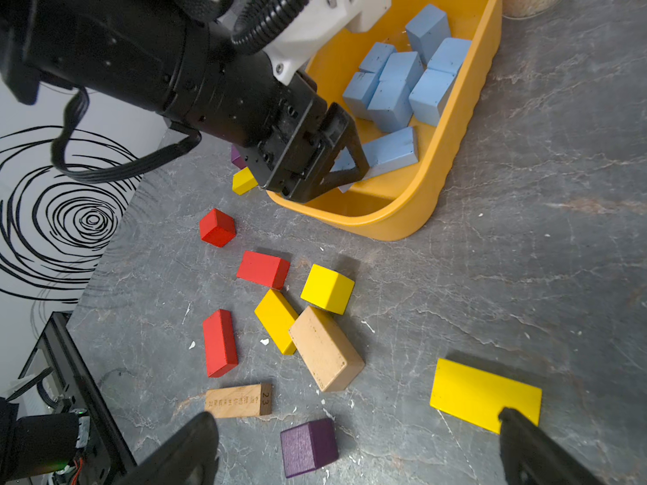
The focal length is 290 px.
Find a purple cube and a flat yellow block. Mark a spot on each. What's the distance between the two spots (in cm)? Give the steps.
Purple cube: at (308, 447), depth ≈ 20.6 cm
Flat yellow block: at (477, 391), depth ≈ 18.0 cm
Gap in the image plane ≈ 12.0 cm
Depth gap = 20.6 - 18.0 = 2.6 cm
Straight-line distance = √(gap in the image plane² + depth gap²) = √(12.0² + 2.6²) = 12.3 cm
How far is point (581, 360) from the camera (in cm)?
17.2
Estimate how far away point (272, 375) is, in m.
0.28
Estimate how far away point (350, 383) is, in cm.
23.6
